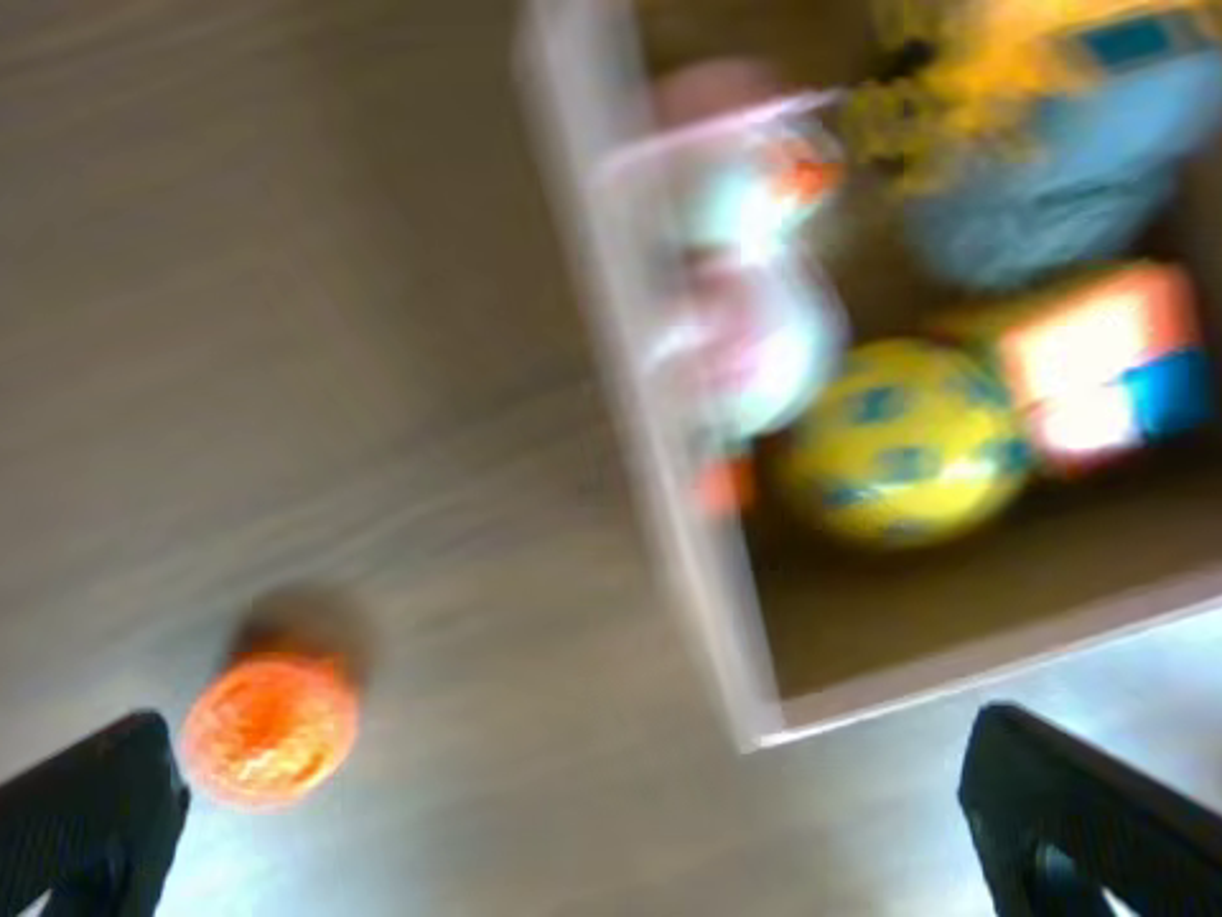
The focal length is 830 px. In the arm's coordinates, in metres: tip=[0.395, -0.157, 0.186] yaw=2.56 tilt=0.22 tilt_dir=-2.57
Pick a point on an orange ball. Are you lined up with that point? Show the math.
Orange ball: pixel (273, 727)
Going straight down, the gripper lands at: (529, 412)
Gap right in the image ≈ -0.089 m
Gap up in the image ≈ -0.103 m
Image right, in the arm's axes = (cos(yaw), sin(yaw)) = (cos(2.56), sin(2.56)) = (-0.836, 0.549)
Image up, in the arm's axes = (-sin(yaw), cos(yaw)) = (-0.549, -0.836)
Move = gap right × image right + gap up × image up = -0.089 × (-0.836, 0.549) + (-0.103) × (-0.549, -0.836) = (0.131, 0.037) m
New position = tip + move = (0.395, -0.157) + (0.131, 0.037) = (0.526, -0.120) m
Distance to move = √(0.131² + 0.037²) = 0.136 m
Lined up (within 0.02 m)? 0.136 ≥ 0.02, so no
